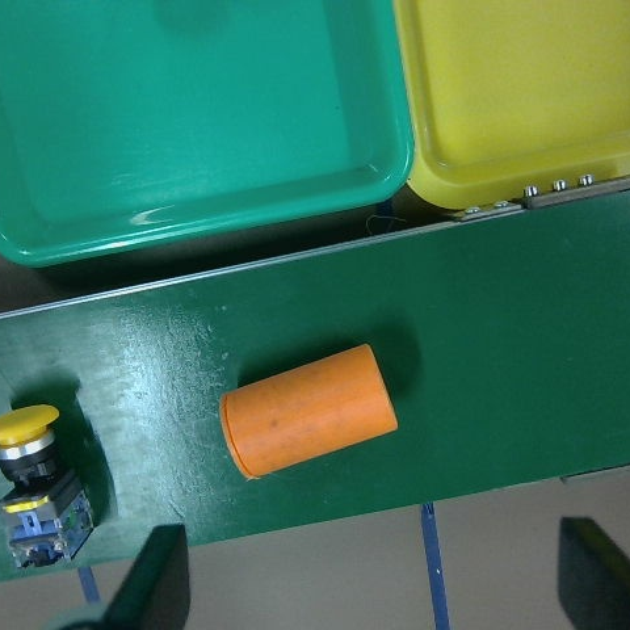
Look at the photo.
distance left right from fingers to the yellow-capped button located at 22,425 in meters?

left by 0.163m

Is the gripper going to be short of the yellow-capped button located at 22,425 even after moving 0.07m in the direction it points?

yes

